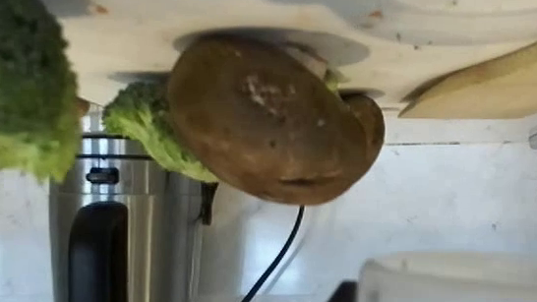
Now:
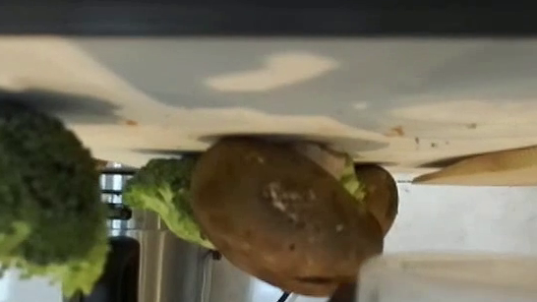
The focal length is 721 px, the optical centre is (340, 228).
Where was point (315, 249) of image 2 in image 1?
[296, 145]
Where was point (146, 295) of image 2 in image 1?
[136, 260]
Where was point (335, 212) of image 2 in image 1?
[316, 108]
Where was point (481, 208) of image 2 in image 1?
[472, 169]
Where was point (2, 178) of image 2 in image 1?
out of view
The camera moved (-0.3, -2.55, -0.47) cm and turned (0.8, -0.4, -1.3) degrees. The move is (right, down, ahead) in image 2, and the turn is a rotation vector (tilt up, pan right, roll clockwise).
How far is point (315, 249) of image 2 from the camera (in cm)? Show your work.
Match in image 1: (296, 145)
Lens distortion: small
Corrected for the turn = (296, 145) rotated by (-0.8, 0.4, 1.3) degrees = (303, 154)
Disparity in y = 154 − 249 = -95 px
Pixels from centre = 154 − 228 = -74 px
Depth = (focal length × move down − pixels from centre × move ahead) ÷ disparity = (721 × (-2.55) − (-74) × (-0.47)) ÷ (-95) = (-1838.55 − 34.78) ÷ (-95) = -1873.33 ÷ (-95) = 19.7 cm
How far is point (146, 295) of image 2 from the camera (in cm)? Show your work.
Match in image 1: (136, 260)
Lens distortion: small
Corrected for the turn = (136, 260) rotated by (-0.8, 0.4, 1.3) degrees = (141, 265)
Disparity in y = 265 − 295 = -30 px
Pixels from centre = 265 − 228 = 37 px
Depth = (focal length × move down − pixels from centre × move ahead) ÷ disparity = (721 × (-2.55) − 37 × (-0.47)) ÷ (-30) = (-1838.55 − (-17.39)) ÷ (-30) = -1821.16 ÷ (-30) = 60.7 cm
